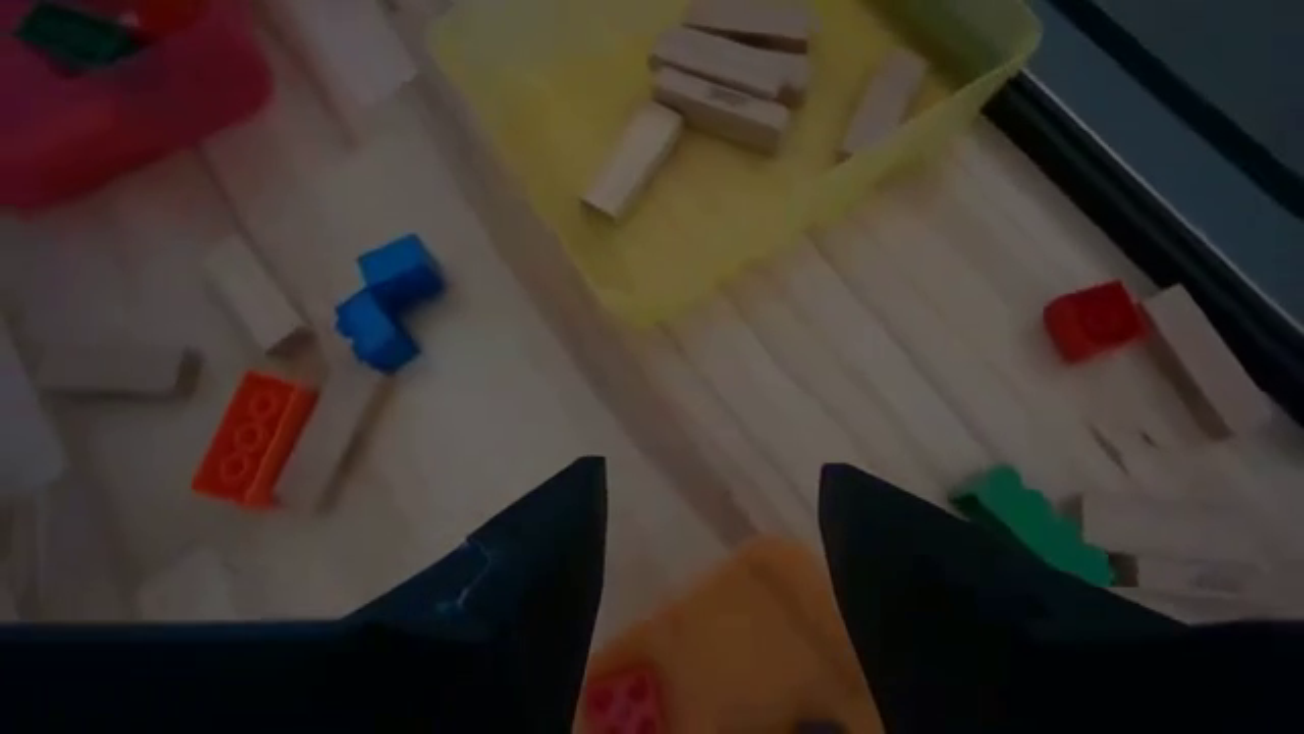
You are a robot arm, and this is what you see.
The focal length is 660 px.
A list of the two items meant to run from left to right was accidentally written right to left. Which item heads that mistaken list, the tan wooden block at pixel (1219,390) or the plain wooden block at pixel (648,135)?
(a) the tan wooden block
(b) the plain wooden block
a

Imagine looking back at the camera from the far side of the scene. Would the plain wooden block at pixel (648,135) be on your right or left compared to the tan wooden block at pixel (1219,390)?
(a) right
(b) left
a

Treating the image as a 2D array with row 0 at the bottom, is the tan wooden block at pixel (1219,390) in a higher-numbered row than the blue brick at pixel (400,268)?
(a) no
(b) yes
a

